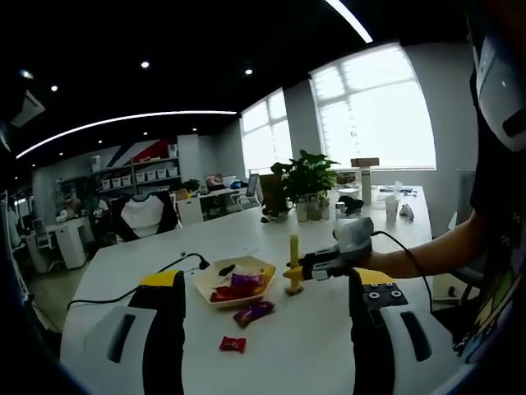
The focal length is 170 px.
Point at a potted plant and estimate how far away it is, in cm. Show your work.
Pixel: (307, 177)
Edge pixels: (287, 196), (333, 170)
Size in pixels = √((333 − 287)² + (196 − 170)²) = 53 px
True size ≈ 29.2 cm
Depth = focal length × true size / size in pixels = 170 × 29.2 / 53 = 93.7 cm
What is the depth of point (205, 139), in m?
4.926
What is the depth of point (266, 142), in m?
3.500
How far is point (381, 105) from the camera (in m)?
1.645
